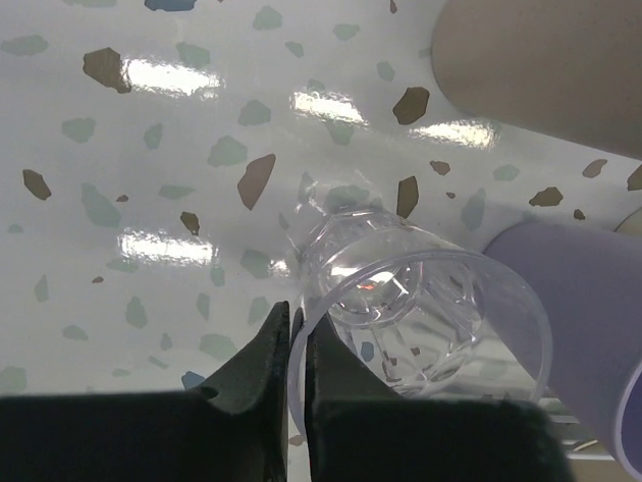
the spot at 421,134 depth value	18.8 cm
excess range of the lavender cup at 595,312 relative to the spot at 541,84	2.6 cm
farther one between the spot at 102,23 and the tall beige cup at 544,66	The spot at 102,23
